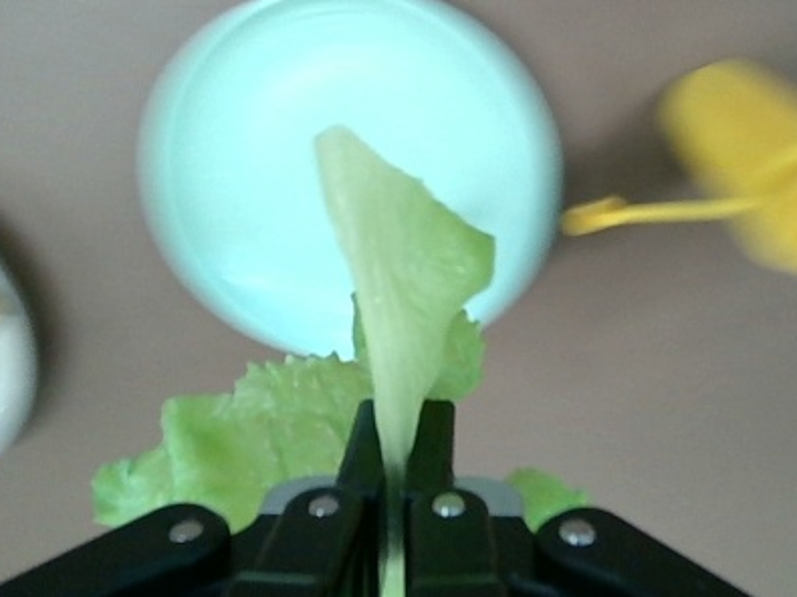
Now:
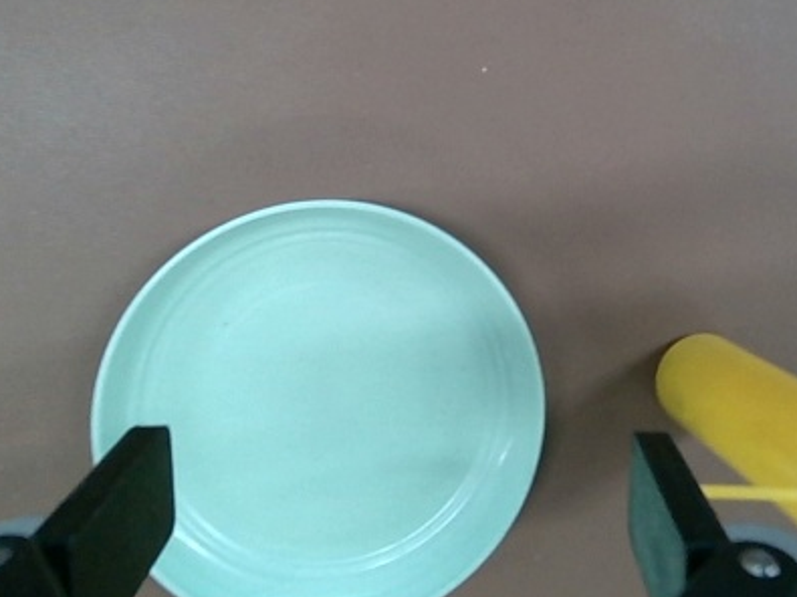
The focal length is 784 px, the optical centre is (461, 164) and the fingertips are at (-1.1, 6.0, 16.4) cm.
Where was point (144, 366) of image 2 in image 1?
[199, 157]
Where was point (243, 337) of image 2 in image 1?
[276, 122]
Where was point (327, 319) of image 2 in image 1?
[344, 96]
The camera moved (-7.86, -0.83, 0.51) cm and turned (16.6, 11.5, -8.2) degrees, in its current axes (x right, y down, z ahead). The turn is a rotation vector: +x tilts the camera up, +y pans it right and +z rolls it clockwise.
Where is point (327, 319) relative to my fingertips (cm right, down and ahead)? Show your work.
In image 1: (344, 96)
Lens distortion: small
With the camera's turn undone = (344, 96) rotated by (-16.6, -11.5, 8.2) degrees = (167, 299)
Shift in x = 167 − 327 = -160 px
Pixels from centre = 167 − 461 = -294 px
Depth = (focal length × move right − pixels from centre × move ahead) / shift = (784 × (-7.86) − (-294) × 0.51) / (-160) = (-6162.24 − (-149.94)) / (-160) = -6012.3 / (-160) = 37.6 cm
Right of the camera = (x − centre x) × depth / focal length = (327 − 461) × 37.6 / 784 = -6.4 cm
Down from the camera = (y − centre y) × depth / focal length = (319 − 164) × 37.6 / 784 = 7.4 cm
Offset = (right, down, depth) − fingertips = (-6.4, 7.4, 37.6) − (-1.1, 6.0, 16.4) = (-5.3, 1.4, 21.2) cm
If I closed now, would that point be between the fingertips? no
